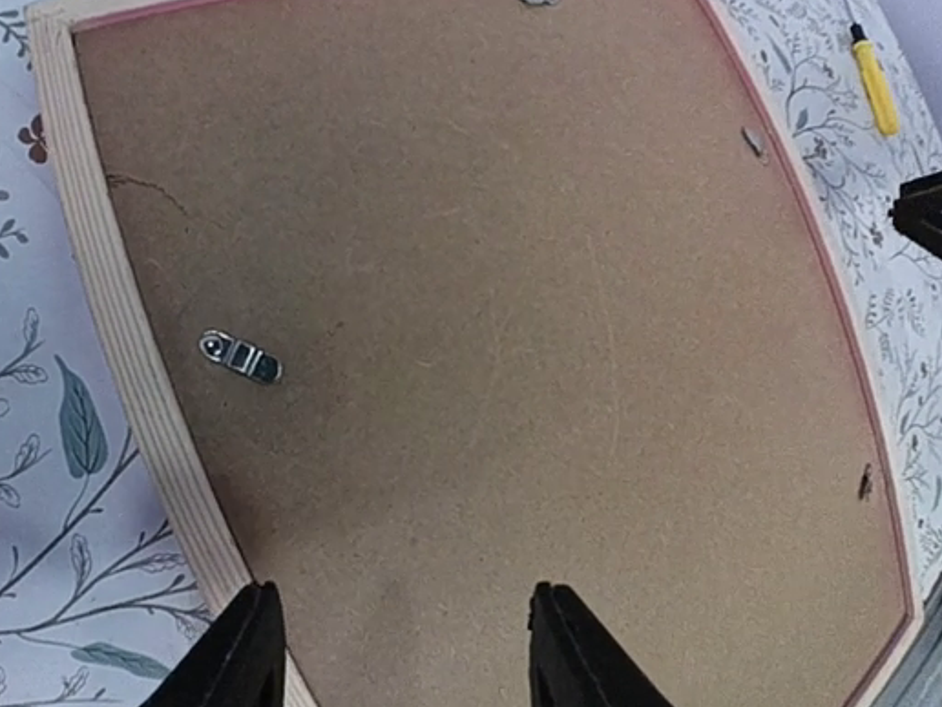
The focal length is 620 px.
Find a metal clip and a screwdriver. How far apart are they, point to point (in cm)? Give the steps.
Metal clip: at (238, 355), depth ≈ 16.7 cm
Screwdriver: at (879, 97), depth ≈ 37.1 cm
Difference in the image plane ≈ 45.0 cm
Depth difference = 37.1 - 16.7 = 20.4 cm
Total distance = sqrt(difference in the image plane^2 + depth difference^2) = sqrt(45.0^2 + 20.4^2) = 49.4 cm
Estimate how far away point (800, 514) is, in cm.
23.4
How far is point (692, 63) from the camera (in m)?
0.271
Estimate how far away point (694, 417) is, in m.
0.220
